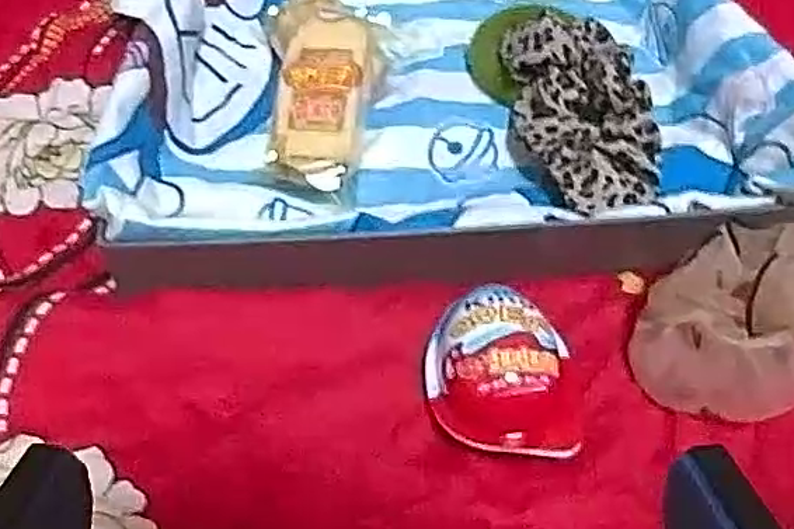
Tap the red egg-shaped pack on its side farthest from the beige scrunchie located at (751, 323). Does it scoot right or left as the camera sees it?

right

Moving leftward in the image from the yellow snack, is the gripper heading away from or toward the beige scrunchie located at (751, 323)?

away from

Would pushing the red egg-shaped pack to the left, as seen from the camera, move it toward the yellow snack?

yes

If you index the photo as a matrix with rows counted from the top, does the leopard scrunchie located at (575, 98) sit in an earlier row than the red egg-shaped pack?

yes

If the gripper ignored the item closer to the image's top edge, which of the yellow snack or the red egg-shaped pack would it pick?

the red egg-shaped pack

